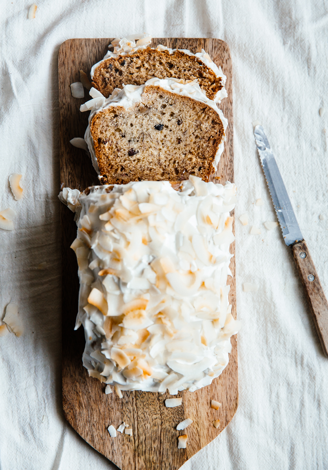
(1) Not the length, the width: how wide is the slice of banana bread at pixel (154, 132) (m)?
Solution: 0.107 metres
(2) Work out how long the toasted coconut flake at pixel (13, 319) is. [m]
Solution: 0.028 metres
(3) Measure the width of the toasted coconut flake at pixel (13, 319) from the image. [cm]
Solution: 1.2 centimetres
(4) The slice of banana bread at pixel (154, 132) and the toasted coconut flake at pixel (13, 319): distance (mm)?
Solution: 188 millimetres
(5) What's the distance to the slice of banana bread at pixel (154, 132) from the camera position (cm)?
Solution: 35.3 centimetres
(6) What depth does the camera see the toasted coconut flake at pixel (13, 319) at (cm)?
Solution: 37.5 centimetres
